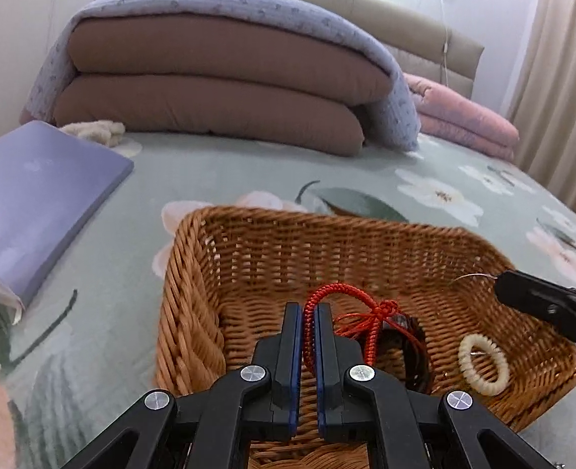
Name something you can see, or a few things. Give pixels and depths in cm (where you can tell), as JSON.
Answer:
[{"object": "purple book", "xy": [15, 198]}, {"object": "white beaded ring", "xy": [484, 363]}, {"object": "thin wire hook", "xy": [473, 274]}, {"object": "woven wicker basket", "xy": [241, 269], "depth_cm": 22.9}, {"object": "pink quilt", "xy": [468, 123], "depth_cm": 112.3}, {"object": "dark bracelet", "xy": [410, 340]}]

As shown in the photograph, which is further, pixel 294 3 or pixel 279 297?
pixel 294 3

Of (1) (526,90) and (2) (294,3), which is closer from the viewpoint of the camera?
(2) (294,3)

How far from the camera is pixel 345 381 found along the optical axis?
3.08 inches

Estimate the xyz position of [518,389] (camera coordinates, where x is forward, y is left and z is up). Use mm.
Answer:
(177, -184, -127)

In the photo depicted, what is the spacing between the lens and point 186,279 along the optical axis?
0.154m

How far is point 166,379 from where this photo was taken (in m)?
0.107

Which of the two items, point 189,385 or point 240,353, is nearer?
point 189,385

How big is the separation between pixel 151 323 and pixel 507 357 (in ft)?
0.962

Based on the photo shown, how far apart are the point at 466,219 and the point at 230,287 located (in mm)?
440

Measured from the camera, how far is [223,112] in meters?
0.510

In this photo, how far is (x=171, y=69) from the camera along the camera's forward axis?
0.460 meters

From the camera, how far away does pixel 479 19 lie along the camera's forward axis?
56.82 inches

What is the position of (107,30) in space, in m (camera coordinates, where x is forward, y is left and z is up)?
(0.381, 0.318, 0.344)

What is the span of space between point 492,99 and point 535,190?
1.308m

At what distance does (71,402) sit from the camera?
133 millimetres

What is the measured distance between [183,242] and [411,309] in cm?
19.0

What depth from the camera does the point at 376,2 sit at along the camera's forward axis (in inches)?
50.89
